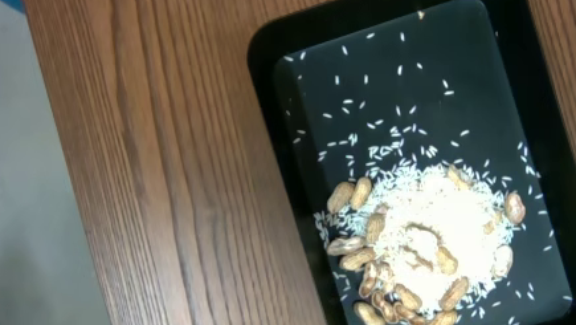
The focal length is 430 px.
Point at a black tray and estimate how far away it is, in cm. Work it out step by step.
Location: (473, 44)
Opposite edges: (299, 223), (567, 142)
Apparent size = √((567 - 299)² + (223 - 142)²) = 280 px
Real size ≈ 19.1 cm
Depth = focal length · real size / apparent size = 430 · 19.1 / 280 = 29.3 cm
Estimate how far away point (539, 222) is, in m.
0.316
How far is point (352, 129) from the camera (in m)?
0.323
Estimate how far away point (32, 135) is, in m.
1.180
